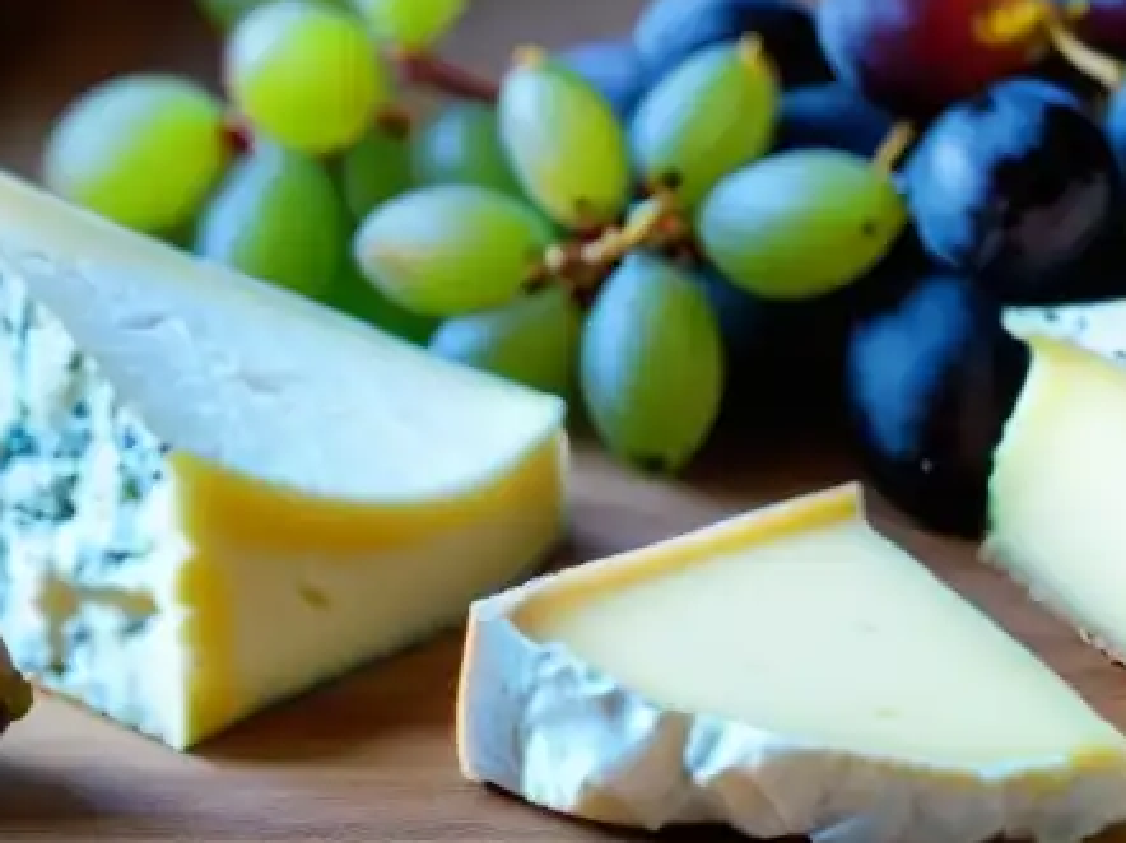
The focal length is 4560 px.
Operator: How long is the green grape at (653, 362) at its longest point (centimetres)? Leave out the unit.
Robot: 2.2
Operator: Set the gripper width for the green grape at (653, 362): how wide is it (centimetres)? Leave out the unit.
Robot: 1.5
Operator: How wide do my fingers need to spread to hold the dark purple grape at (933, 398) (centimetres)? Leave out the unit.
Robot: 1.8
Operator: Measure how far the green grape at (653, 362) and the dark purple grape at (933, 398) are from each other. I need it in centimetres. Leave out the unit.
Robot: 2.9
